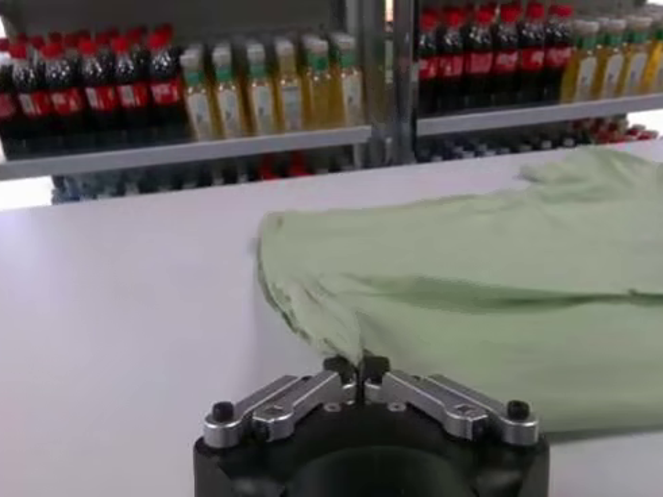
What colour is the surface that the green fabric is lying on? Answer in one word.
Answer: White
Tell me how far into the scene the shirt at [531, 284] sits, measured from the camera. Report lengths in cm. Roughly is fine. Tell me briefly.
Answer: The camera depth at the shirt at [531, 284] is 35 cm.
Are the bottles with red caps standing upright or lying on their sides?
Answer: The bottles with red caps are standing upright.
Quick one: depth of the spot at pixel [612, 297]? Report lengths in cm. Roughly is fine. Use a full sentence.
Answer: Looking through the camera, the spot at pixel [612, 297] is about 33 cm away.
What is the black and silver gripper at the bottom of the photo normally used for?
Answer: It is used for grasping and holding objects.
